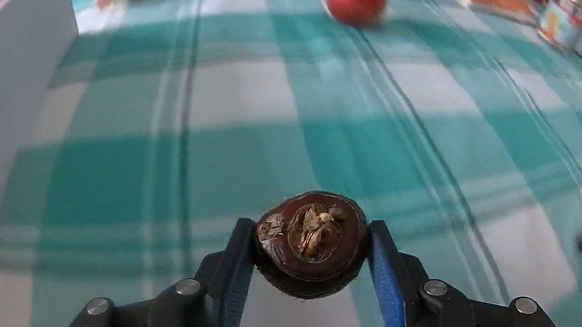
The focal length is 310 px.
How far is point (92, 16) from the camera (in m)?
0.303
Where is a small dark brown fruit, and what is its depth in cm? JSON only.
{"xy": [312, 249], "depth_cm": 9.7}
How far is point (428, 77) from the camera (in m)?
0.280
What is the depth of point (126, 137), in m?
0.189
